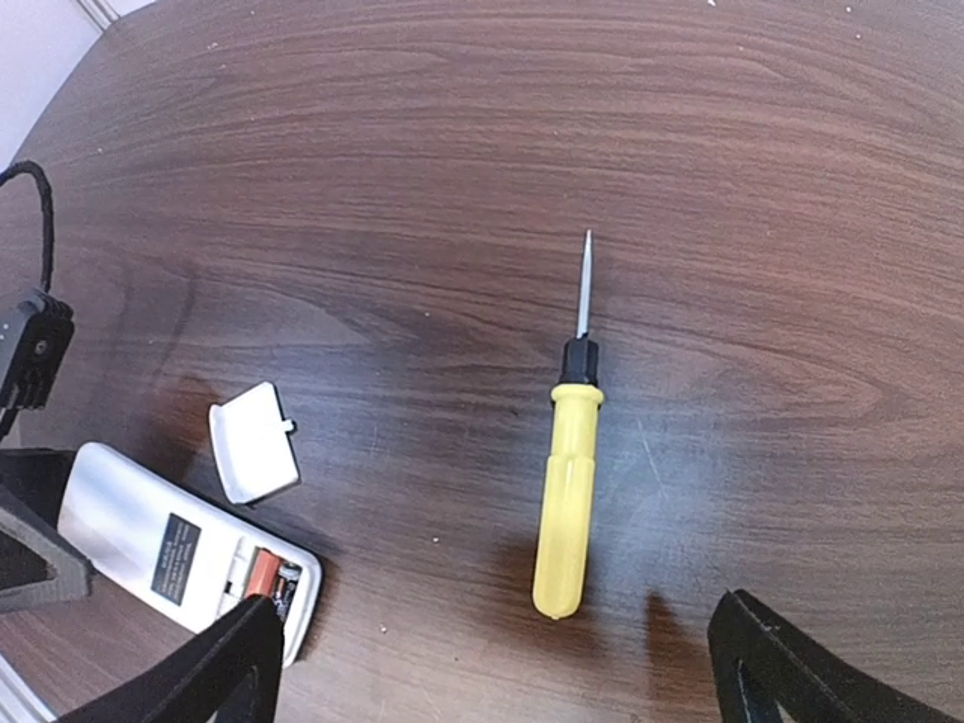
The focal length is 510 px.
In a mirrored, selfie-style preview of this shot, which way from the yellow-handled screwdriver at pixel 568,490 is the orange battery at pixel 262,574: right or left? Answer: Right.
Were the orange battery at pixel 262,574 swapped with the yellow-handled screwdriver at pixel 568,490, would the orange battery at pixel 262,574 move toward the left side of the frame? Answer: No.
